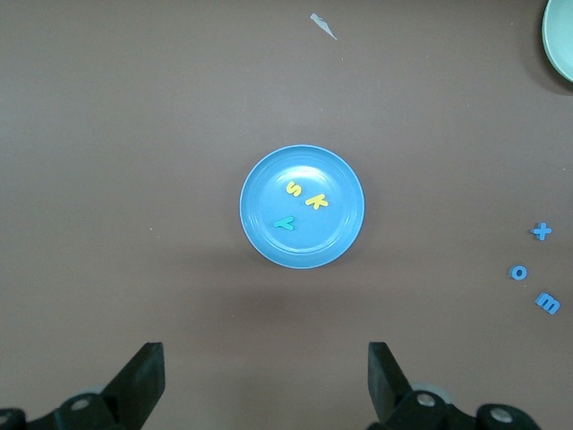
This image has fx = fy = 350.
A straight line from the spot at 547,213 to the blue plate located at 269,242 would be 47.0 centimetres long.
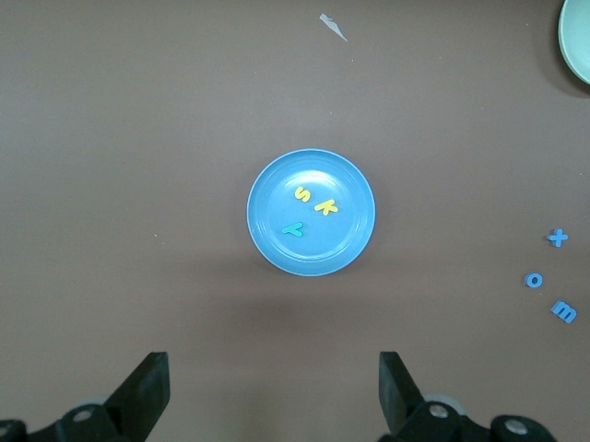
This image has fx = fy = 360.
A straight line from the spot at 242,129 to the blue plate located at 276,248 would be 19.5 centimetres long.
